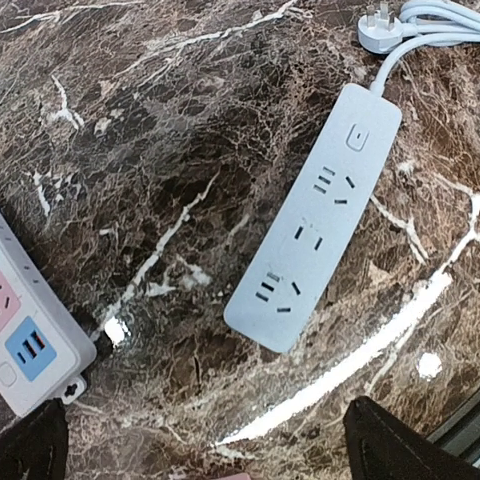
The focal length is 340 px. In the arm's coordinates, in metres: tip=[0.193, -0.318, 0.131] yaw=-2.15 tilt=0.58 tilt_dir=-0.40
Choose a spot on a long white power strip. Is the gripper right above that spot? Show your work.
Long white power strip: at (32, 349)
Where the gripper would land: (231, 353)
Gap right in the image: about -0.129 m
Gap up in the image: about 0.000 m
Image right, in the arm's axes = (cos(yaw), sin(yaw)) = (cos(-2.15), sin(-2.15)) = (-0.547, -0.837)
Image up, in the arm's axes = (-sin(yaw), cos(yaw)) = (0.837, -0.547)
Move = gap right * image right + gap up * image up = -0.129 * (-0.547, -0.837) + 0.000 * (0.837, -0.547) = (0.071, 0.108) m
Goal = tip + move = (0.193, -0.318) + (0.071, 0.108) = (0.264, -0.210) m
Length of the move = sqrt(0.071^2 + 0.108^2) = 0.129 m
Lined up (within 0.02 m)? 0.129 >= 0.02, so no
